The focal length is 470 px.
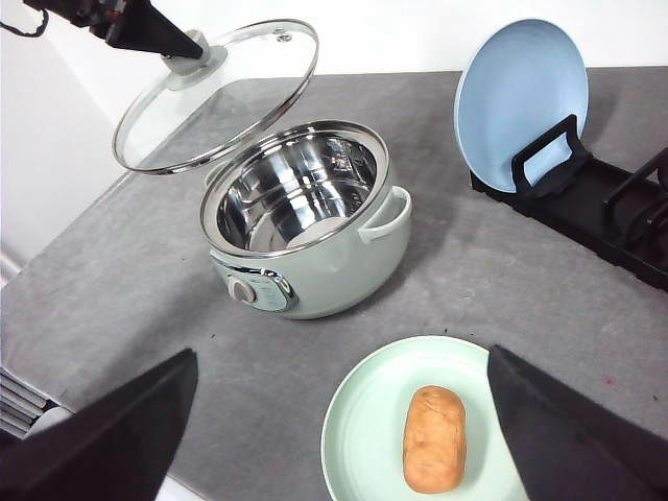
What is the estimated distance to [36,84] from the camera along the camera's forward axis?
1382 millimetres

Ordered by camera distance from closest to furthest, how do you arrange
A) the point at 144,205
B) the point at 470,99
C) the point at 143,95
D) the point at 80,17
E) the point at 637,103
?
the point at 80,17
the point at 470,99
the point at 143,95
the point at 637,103
the point at 144,205

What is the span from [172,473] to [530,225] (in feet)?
1.627

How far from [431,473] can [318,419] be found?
0.474 ft

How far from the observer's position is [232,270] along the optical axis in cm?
52.0

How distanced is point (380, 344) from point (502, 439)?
16.0cm

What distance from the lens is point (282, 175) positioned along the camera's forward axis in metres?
0.641

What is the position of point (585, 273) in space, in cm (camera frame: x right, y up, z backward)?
(26.2, -2.7, -51.4)

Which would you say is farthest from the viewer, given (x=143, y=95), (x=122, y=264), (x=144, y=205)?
(x=144, y=205)

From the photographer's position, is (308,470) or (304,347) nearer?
(308,470)

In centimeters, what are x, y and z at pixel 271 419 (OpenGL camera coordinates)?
(-7.7, -18.3, -51.1)

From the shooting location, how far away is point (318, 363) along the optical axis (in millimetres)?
540

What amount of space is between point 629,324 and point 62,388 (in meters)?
0.687

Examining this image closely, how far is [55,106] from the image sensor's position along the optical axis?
1.444 metres

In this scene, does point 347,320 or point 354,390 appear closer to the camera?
point 354,390

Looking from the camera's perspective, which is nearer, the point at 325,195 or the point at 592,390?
the point at 592,390

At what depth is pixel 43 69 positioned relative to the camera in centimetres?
138.8

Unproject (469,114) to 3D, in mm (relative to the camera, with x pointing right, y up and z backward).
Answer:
(147, 158, -554)

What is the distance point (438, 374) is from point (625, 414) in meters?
0.164

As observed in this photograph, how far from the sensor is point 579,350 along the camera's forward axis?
46.2 centimetres

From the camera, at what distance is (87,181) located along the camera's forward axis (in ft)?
5.207

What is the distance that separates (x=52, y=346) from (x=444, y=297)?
571mm

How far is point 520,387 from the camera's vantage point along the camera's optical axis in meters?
0.105
